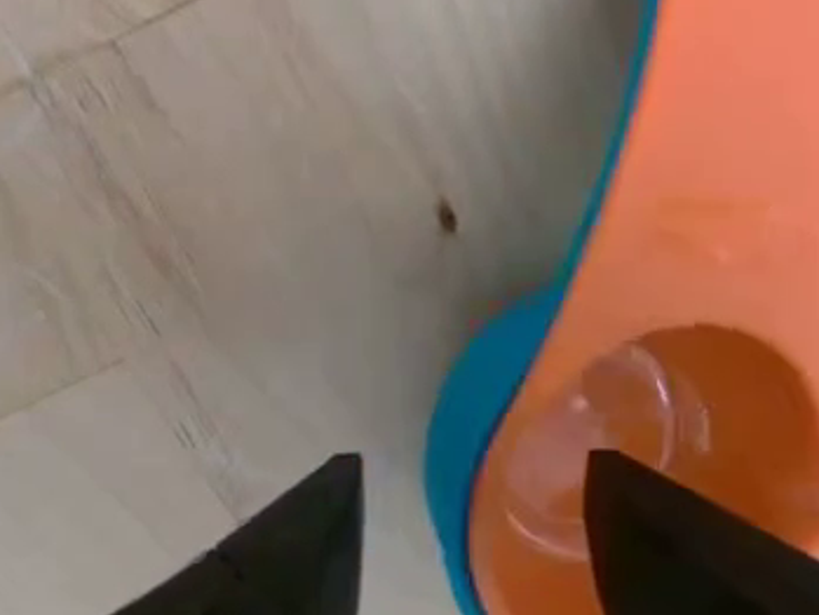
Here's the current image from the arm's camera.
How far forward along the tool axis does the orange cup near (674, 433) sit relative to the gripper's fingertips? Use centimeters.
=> Roughly 2.7 centimeters.
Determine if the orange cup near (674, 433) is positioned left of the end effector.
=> No.
